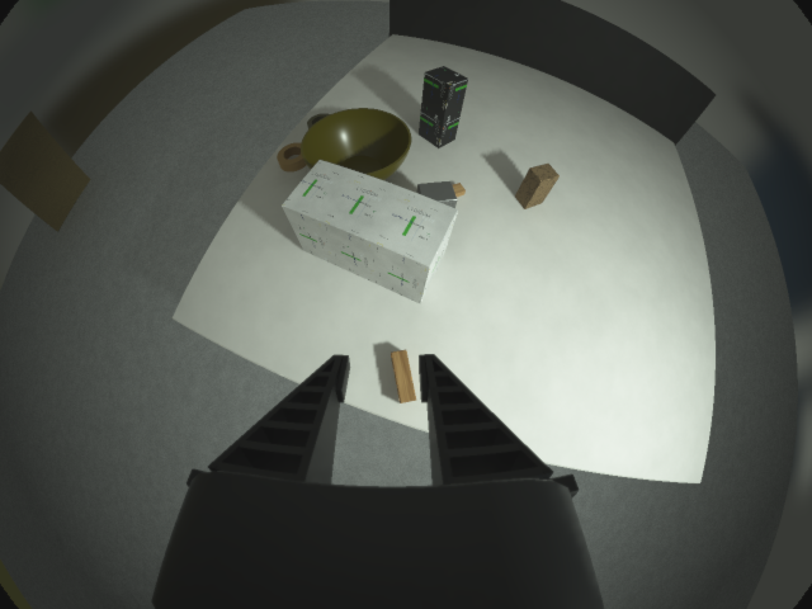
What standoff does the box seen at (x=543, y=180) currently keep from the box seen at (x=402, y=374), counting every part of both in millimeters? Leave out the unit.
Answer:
290
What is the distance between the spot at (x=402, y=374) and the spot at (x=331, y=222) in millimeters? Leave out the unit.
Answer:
179
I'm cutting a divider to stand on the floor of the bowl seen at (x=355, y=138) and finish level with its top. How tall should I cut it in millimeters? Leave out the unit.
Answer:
69
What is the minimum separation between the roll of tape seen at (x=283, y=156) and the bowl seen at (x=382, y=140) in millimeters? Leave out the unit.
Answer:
30
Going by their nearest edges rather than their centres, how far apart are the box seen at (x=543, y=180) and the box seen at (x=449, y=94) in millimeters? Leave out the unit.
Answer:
152
